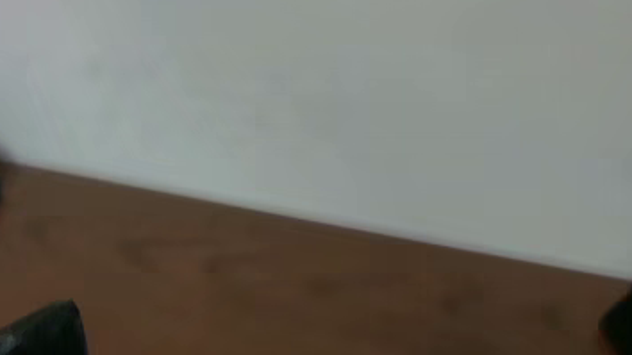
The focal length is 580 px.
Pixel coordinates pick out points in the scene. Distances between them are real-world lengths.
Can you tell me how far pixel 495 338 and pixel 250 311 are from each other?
0.222 metres

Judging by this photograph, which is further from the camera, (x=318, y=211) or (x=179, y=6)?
(x=318, y=211)

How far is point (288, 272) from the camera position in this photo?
58.7 centimetres

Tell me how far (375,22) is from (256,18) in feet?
0.392

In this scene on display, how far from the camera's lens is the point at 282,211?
67.2 centimetres

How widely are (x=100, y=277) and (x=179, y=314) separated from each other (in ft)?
0.308

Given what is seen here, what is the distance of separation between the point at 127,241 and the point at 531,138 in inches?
16.54

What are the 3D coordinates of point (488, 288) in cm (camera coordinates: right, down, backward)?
(17.2, 11.0, -57.4)

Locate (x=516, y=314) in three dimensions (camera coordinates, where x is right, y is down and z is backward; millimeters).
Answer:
(191, 130, -544)

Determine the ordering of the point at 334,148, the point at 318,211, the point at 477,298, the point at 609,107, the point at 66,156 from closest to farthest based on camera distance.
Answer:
the point at 609,107 < the point at 477,298 < the point at 334,148 < the point at 318,211 < the point at 66,156

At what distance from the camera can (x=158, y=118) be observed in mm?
659

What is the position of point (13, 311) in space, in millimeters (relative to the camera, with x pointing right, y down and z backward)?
(-261, 115, -534)

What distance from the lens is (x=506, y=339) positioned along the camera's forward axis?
0.519 meters

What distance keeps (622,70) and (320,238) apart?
343 millimetres

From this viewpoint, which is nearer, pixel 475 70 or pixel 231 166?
pixel 475 70

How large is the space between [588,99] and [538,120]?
49 mm

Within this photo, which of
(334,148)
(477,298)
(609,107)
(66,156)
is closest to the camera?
(609,107)

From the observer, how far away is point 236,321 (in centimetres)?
53.1

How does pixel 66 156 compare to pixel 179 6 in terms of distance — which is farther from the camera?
pixel 66 156

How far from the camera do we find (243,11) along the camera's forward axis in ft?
1.849

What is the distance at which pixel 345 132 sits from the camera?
0.600m

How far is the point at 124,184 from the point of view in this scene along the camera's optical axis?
70.4cm

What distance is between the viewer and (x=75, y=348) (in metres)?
0.099
